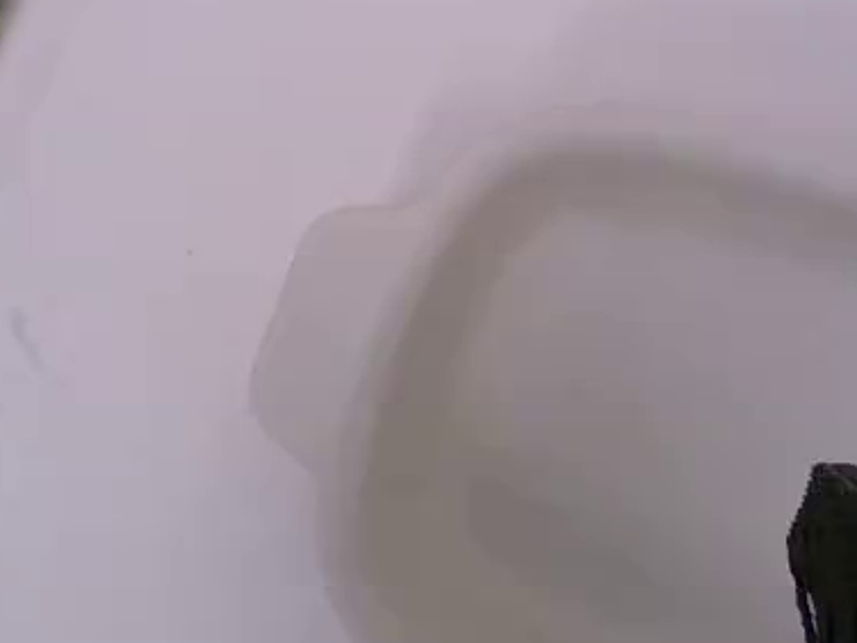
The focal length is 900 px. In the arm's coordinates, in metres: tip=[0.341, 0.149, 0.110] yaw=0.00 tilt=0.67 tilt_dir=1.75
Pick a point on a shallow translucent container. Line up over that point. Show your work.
Shallow translucent container: at (639, 391)
Where the gripper would land: (455, 437)
Offset right in the picture: about 0.047 m
Offset up in the picture: about 0.011 m
Picture right, in the arm's axes = (cos(yaw), sin(yaw)) = (cos(0.00), sin(0.00)) = (1.000, 0.000)
Picture up, in the arm's axes = (-sin(yaw), cos(yaw)) = (0.000, 1.000)
Move = offset right * picture right + offset up * picture up = 0.047 * (1.000, 0.000) + 0.011 * (0.000, 1.000) = (0.047, 0.011) m
New position = tip + move = (0.341, 0.149) + (0.047, 0.011) = (0.388, 0.160) m
Distance to move = sqrt(0.047^2 + 0.011^2) = 0.048 m
Already lined up (within 0.02 m)? 0.048 >= 0.02, so no
